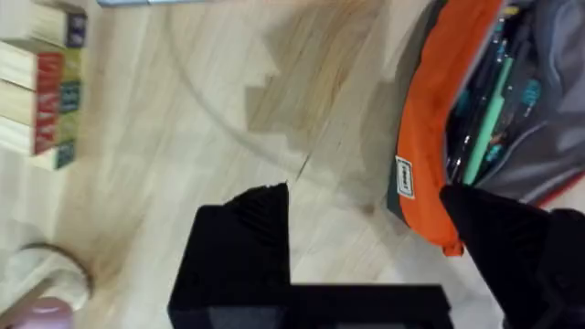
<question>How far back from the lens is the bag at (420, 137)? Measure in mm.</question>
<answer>250 millimeters</answer>
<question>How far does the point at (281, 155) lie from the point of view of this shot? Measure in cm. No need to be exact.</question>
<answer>34 centimeters</answer>
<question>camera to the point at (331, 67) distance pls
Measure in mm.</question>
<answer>304 millimeters</answer>
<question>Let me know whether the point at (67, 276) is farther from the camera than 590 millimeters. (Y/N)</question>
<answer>N</answer>
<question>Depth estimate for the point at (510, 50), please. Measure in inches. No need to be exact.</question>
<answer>10 inches</answer>
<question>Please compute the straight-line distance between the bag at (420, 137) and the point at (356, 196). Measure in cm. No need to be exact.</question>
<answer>12 centimeters</answer>
